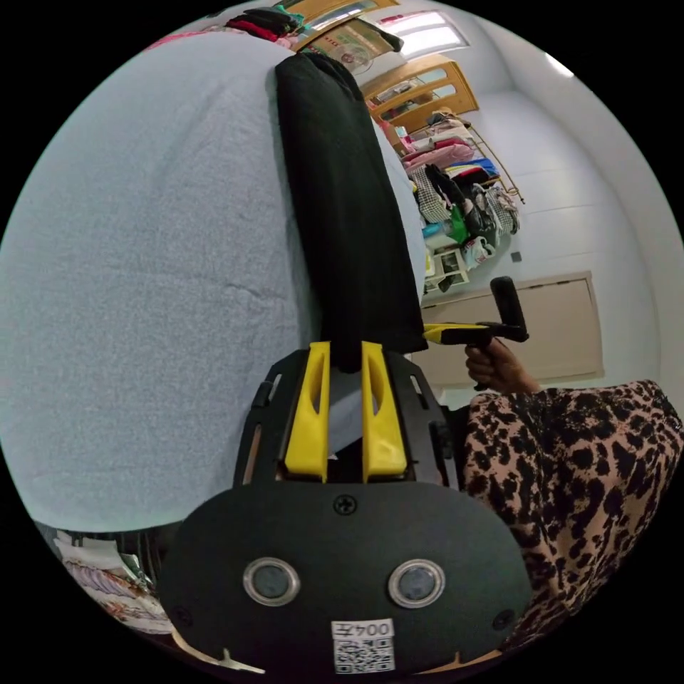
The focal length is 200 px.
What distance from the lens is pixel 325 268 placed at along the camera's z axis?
0.19m

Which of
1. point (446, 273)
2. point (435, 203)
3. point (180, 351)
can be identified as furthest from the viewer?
point (446, 273)

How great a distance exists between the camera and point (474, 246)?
5.104 ft

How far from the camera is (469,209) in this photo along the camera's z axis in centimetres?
136.7

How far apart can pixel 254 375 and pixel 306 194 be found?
0.19m

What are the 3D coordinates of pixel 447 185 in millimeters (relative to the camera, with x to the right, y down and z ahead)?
(835, -1295, 1162)

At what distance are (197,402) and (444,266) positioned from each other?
7.577 ft

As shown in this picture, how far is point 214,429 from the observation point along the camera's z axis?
12.7 centimetres

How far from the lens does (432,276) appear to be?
6.202 ft

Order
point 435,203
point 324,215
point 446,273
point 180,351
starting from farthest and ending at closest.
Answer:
point 446,273 > point 435,203 > point 324,215 > point 180,351

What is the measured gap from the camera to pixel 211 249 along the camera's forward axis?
0.13 m

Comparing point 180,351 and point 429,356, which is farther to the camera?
point 429,356

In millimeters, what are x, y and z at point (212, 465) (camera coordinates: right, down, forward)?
(-101, 91, 120)

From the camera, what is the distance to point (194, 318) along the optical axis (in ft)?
0.40

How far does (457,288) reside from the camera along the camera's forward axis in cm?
210.4

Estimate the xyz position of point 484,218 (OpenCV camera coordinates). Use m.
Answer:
(1.314, -1.207, 1.366)

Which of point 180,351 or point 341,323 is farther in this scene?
point 341,323

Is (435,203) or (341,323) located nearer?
(341,323)

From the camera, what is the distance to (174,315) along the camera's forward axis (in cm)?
11.2

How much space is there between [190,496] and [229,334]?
0.14 meters

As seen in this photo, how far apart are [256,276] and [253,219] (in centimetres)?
6.2

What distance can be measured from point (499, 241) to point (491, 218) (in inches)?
12.57

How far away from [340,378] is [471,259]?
2.13m
